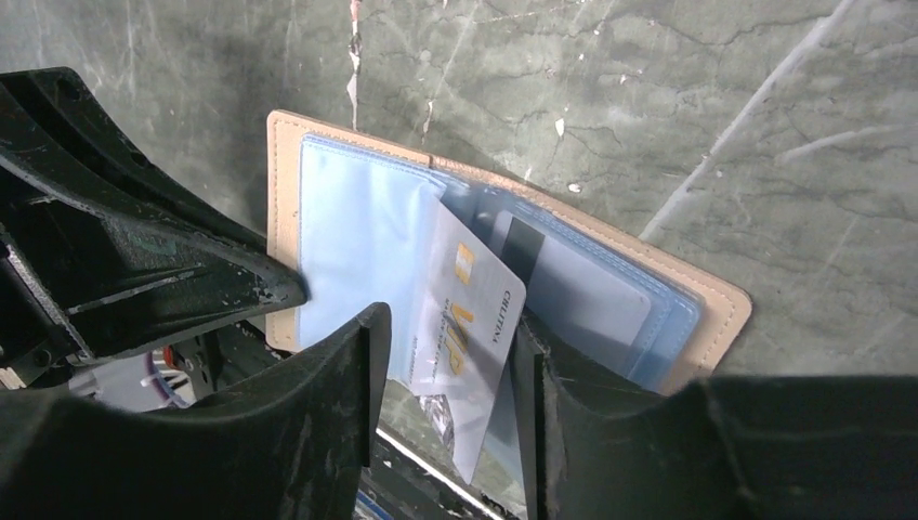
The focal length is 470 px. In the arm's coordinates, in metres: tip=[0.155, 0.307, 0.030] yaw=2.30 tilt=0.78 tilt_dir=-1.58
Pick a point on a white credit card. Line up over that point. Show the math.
White credit card: pixel (473, 293)
Going straight down, the gripper lands at: (456, 312)
Gap right in the picture ≈ 0.007 m
Gap up in the picture ≈ 0.010 m
Picture right, in the arm's axes = (cos(yaw), sin(yaw)) = (cos(2.30), sin(2.30)) = (-0.666, 0.746)
Picture up, in the arm's axes = (-sin(yaw), cos(yaw)) = (-0.746, -0.666)
Move = gap right × picture right + gap up × picture up = 0.007 × (-0.666, 0.746) + 0.010 × (-0.746, -0.666) = (-0.012, -0.001) m
New position = tip + move = (0.155, 0.307) + (-0.012, -0.001) = (0.143, 0.306) m
Length of the move = √((-0.012)² + (-0.001)²) = 0.012 m
Lined up before the move (within 0.02 m)? 0.012 < 0.02, so yes
